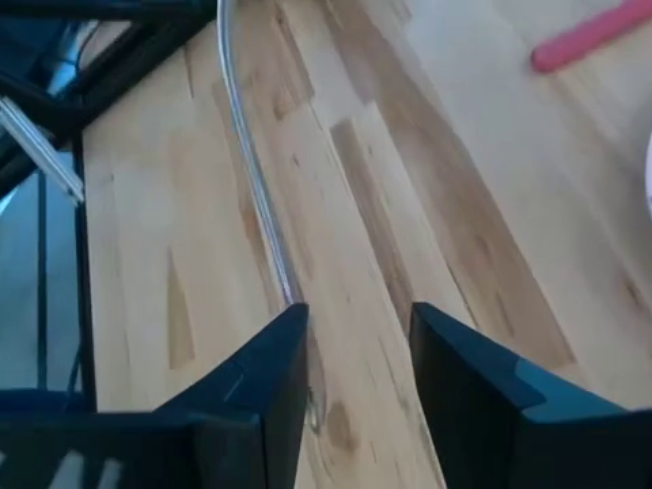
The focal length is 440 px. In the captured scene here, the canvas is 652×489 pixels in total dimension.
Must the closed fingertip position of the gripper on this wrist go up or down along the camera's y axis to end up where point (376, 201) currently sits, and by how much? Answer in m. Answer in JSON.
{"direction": "up", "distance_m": 0.052}

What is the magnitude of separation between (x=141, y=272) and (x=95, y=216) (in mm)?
135

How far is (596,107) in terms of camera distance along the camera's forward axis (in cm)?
28.5

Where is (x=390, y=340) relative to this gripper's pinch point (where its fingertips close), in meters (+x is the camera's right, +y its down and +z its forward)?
(0.036, 0.048, 0.199)

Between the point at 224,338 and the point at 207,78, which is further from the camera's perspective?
the point at 207,78

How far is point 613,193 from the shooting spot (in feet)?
0.874

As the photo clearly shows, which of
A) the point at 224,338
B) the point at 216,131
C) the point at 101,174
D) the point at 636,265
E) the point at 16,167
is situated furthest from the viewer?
the point at 16,167

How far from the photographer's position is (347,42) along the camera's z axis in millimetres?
410

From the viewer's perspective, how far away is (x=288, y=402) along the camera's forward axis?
0.074 meters

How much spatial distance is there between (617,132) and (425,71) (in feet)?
0.486

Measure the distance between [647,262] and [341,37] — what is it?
0.313 m

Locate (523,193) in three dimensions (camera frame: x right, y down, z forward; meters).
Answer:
(0.130, -0.034, 0.292)

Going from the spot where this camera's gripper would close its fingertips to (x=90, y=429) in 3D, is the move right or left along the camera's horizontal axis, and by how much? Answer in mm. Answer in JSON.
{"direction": "left", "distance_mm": 28}

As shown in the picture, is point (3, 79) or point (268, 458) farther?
point (3, 79)

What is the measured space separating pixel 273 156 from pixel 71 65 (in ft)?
1.350

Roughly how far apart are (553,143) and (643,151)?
50 mm

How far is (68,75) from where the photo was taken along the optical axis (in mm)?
607

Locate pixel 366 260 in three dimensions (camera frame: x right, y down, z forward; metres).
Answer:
(0.030, 0.012, 0.336)

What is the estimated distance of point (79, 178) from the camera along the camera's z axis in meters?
0.585

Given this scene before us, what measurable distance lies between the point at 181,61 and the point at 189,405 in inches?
22.48

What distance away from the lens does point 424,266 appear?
0.311m

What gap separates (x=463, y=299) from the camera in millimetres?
292

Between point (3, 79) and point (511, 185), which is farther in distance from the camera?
point (3, 79)

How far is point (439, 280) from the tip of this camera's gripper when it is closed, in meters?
0.206

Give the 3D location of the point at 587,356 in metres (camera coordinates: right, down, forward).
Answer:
(0.147, 0.063, 0.248)

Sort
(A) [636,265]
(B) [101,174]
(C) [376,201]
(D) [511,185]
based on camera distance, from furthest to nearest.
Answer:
(B) [101,174] > (C) [376,201] > (D) [511,185] > (A) [636,265]

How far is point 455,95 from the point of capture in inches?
13.29
